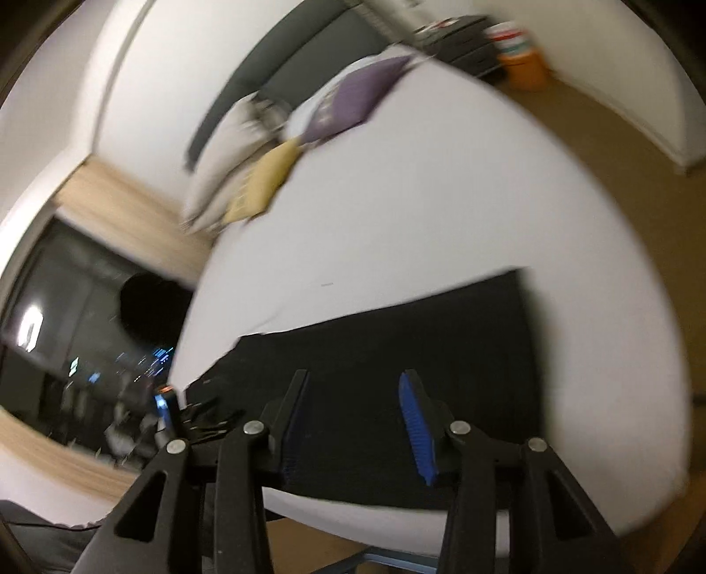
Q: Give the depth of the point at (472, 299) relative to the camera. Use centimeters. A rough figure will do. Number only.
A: 21
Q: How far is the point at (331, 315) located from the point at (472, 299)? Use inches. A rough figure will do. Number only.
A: 8
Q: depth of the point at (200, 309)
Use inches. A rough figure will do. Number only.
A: 43
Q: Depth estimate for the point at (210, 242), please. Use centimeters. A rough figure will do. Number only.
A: 239
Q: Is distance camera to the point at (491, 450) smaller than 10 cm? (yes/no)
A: Yes
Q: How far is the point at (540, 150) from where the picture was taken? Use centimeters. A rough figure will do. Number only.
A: 22
